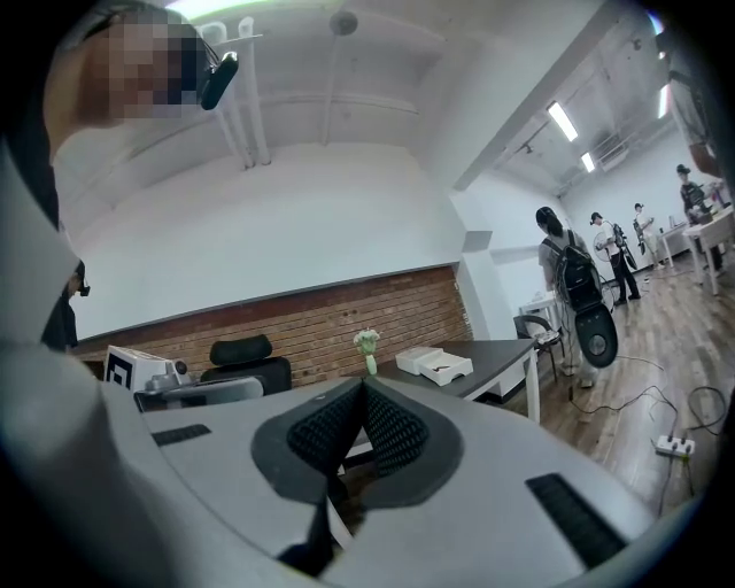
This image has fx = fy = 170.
How far back from the lens is the point at x=366, y=293, in feet?
Answer: Estimated at 4.6 feet.
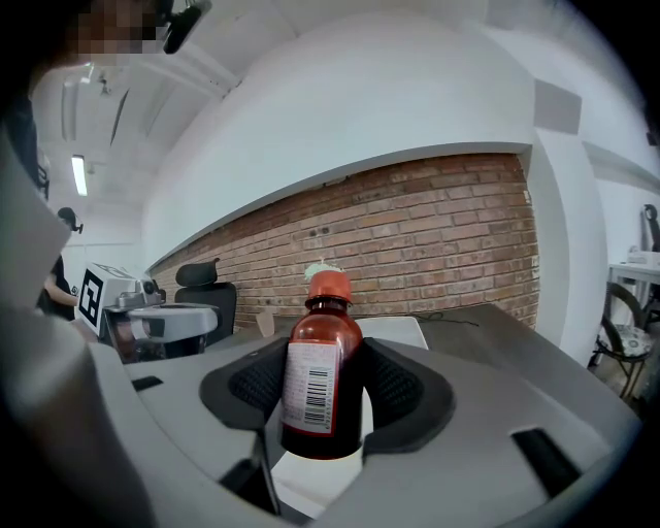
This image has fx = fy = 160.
How far back from the lens is the point at x=394, y=320, in feet?
Answer: Estimated at 1.5 feet.
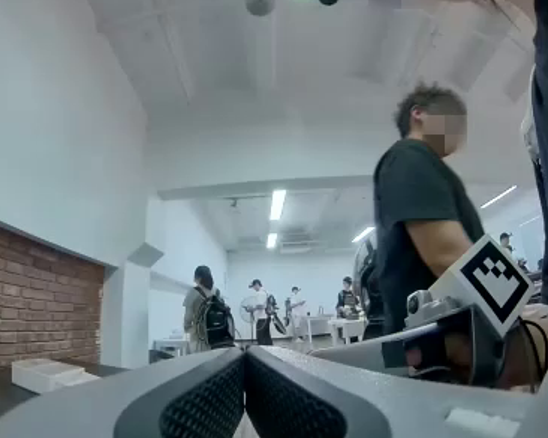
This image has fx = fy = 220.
How far back from the lens is the point at x=279, y=48, in feet?
Answer: Estimated at 6.6 feet.
